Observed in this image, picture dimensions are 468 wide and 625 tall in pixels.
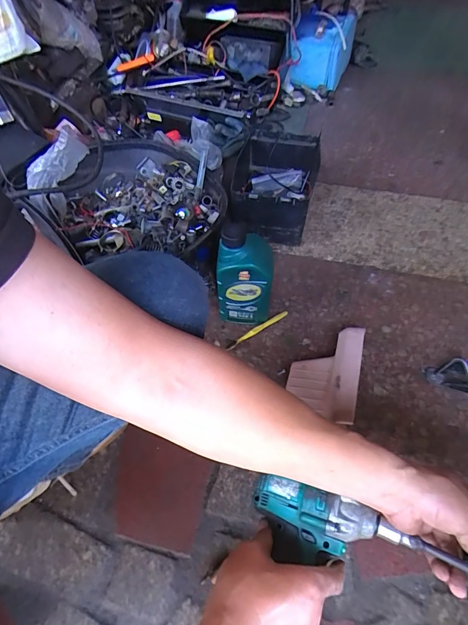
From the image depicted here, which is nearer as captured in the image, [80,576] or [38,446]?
[38,446]

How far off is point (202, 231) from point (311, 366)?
324mm

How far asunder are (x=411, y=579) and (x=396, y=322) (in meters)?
0.412

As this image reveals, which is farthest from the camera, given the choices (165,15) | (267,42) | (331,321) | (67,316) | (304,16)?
(165,15)

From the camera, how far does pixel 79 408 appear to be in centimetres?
31.5

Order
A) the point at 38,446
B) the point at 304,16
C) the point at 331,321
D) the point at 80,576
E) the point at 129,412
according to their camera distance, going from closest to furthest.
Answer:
1. the point at 129,412
2. the point at 38,446
3. the point at 80,576
4. the point at 331,321
5. the point at 304,16

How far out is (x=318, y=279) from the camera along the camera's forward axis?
0.763m

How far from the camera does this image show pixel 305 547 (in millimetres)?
356

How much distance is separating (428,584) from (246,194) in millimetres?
681

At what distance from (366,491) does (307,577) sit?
0.088m

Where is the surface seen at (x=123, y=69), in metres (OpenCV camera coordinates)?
(-0.355, -0.780, 1.149)

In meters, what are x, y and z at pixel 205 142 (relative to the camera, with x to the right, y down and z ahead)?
(-0.070, -0.420, 0.884)

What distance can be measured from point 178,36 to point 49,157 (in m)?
0.811

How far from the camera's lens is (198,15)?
1.169m

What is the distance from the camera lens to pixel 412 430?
58.3 cm

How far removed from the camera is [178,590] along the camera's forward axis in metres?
0.485

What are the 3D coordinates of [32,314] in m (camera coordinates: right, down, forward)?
(-0.117, 0.001, 0.208)

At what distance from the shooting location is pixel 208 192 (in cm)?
77.3

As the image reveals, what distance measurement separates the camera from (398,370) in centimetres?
64.7

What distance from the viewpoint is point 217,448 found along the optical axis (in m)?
0.295

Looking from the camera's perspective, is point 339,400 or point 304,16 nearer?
point 339,400

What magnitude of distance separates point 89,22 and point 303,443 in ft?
4.576

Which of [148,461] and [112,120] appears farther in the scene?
[112,120]
